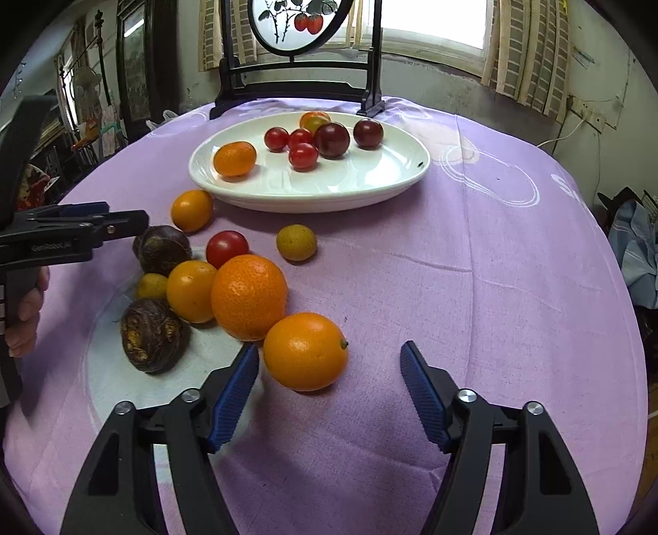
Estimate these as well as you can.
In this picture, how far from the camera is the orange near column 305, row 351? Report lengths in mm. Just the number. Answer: 102
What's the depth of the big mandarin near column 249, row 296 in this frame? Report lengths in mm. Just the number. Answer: 114
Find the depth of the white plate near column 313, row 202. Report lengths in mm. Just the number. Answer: 163
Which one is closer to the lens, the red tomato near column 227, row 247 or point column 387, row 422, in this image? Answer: point column 387, row 422
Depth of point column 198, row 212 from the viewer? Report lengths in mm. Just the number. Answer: 181
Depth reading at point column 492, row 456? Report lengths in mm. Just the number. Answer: 90
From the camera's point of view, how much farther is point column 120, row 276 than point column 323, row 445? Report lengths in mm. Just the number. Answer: 61
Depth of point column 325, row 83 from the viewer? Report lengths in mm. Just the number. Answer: 385
